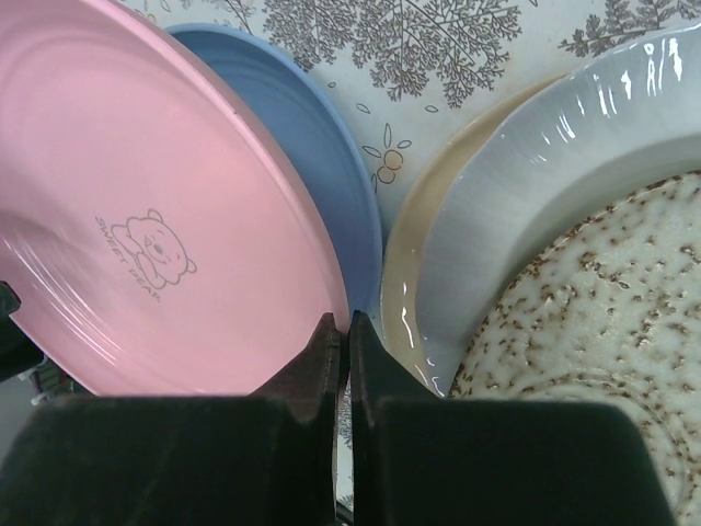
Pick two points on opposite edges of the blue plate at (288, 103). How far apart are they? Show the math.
Physical span ≈ 13.6 cm
Edge pixels: (224, 27), (381, 266)
Span in pixels = sqrt((381 - 224)^2 + (266 - 27)^2) = 286 px
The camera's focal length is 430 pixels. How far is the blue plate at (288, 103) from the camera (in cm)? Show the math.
Distance = focal length * physical span / span in pixels = 430 * 13.6 / 286 = 20.4 cm
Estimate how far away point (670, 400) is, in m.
0.143
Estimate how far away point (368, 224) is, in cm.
21.3
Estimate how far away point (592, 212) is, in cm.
14.2
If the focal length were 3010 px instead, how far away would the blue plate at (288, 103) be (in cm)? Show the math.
Distance = focal length * physical span / span in pixels = 3010 * 13.6 / 286 = 143.1 cm
